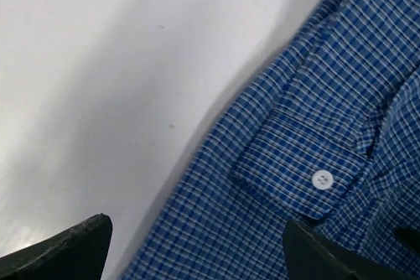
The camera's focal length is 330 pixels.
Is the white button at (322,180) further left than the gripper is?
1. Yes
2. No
2.
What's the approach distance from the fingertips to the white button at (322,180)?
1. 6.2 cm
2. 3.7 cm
1.
